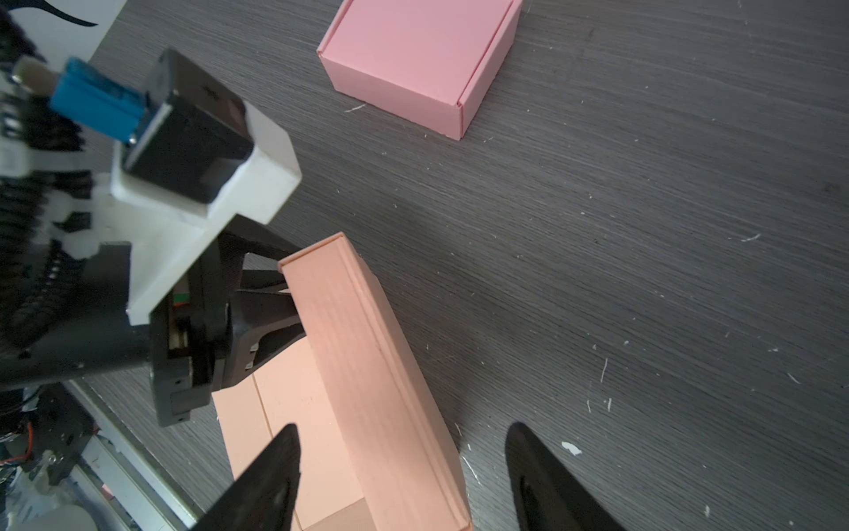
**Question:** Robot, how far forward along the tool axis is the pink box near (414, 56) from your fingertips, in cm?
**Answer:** 24.2 cm

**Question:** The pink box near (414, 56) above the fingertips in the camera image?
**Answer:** yes

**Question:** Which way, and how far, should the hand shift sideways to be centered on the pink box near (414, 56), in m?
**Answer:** right by 0.011 m

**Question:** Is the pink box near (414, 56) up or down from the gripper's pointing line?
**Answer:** up

